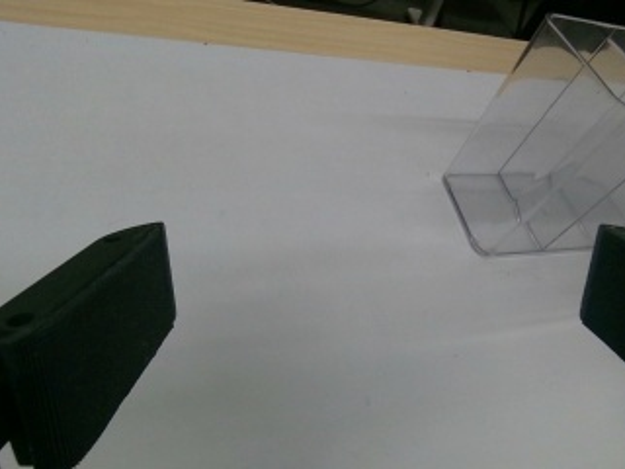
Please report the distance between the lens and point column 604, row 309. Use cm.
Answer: 9.2 centimetres
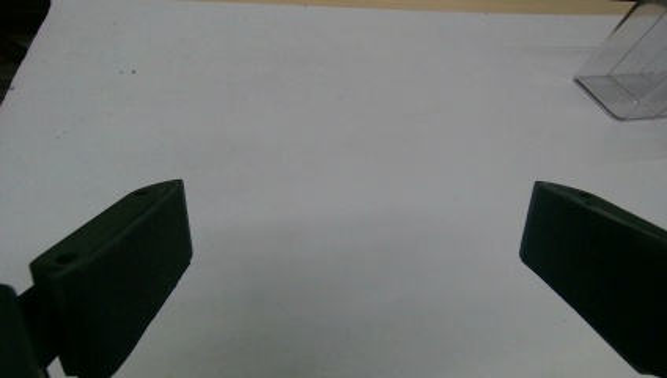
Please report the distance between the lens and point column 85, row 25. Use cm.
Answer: 24.9 centimetres
